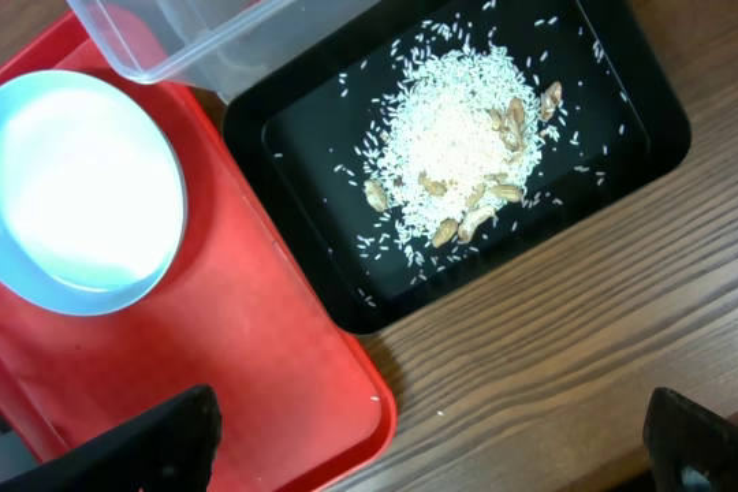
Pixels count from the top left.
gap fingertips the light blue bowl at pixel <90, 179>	37.8cm
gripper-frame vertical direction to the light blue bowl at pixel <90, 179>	down
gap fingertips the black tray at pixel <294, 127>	28.8cm
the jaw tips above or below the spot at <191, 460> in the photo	above
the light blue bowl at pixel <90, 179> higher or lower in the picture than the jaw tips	higher
